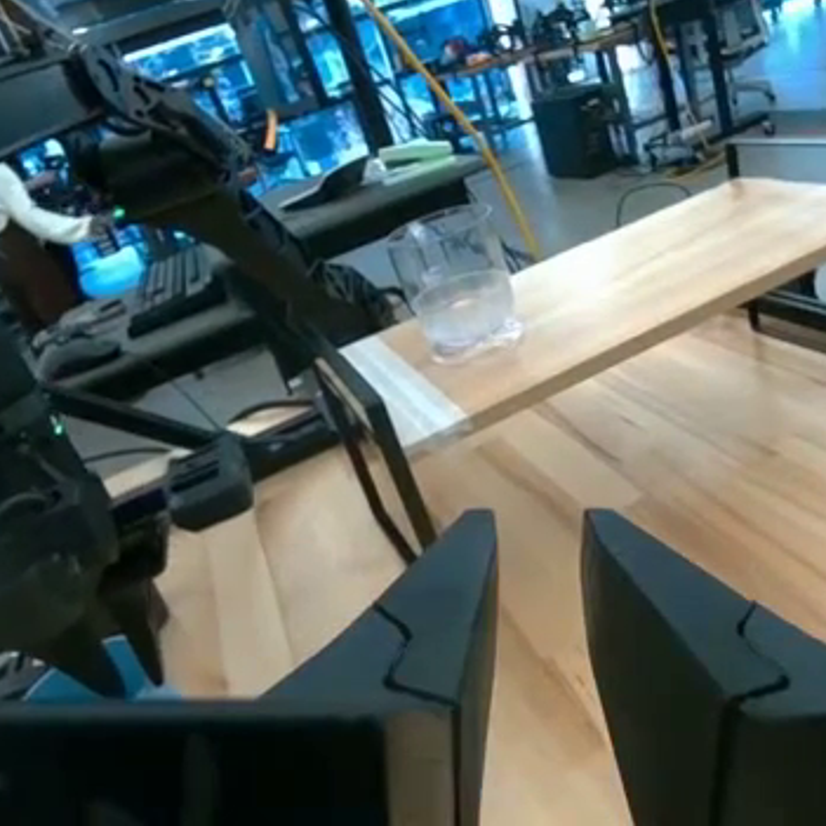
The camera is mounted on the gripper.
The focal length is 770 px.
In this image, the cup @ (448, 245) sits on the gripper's left.
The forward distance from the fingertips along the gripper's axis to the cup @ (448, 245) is 0.392 m.
